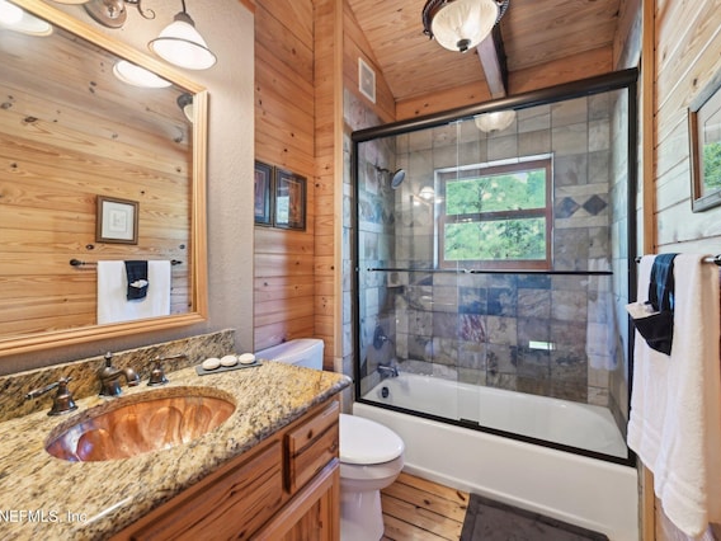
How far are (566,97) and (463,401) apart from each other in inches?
76.9

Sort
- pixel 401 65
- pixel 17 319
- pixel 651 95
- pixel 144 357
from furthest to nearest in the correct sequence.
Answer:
1. pixel 401 65
2. pixel 651 95
3. pixel 144 357
4. pixel 17 319

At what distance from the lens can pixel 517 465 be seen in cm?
175

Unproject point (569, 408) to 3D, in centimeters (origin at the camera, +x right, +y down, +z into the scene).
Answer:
(141, 93, 218)

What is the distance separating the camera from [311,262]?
219cm

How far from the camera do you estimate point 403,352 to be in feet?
9.18

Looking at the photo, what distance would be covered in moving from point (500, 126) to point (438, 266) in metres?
1.14

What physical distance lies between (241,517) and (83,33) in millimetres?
1436

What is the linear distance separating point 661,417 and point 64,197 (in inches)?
72.3

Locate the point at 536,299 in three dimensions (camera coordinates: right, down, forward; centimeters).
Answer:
(132, 22, 243)

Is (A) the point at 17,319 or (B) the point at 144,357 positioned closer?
(A) the point at 17,319

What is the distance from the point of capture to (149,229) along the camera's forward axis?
1127mm

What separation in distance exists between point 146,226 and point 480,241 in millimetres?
2260

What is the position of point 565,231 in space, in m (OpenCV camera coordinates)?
(1.48, -0.28, 2.33)

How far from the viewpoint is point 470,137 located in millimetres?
2403

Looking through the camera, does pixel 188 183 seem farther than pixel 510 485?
No

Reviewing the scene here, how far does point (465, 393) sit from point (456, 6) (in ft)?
7.24

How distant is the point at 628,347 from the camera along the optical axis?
1.68 meters

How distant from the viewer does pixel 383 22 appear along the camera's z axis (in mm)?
2320

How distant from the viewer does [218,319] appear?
135 cm

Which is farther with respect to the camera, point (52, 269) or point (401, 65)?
point (401, 65)

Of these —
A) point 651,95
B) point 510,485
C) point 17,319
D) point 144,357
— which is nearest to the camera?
point 17,319

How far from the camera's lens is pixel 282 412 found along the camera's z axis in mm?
846
